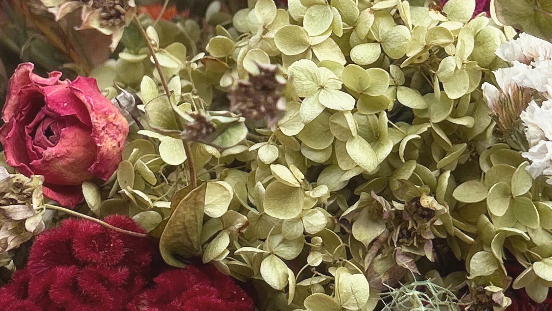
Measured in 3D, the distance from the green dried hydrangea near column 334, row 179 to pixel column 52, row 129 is 3 inches.
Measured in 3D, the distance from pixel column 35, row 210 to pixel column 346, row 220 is 3 inches.
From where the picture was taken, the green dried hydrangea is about 21 inches away.
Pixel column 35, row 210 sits 21 inches from the camera.
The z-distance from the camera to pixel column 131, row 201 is 22 inches.
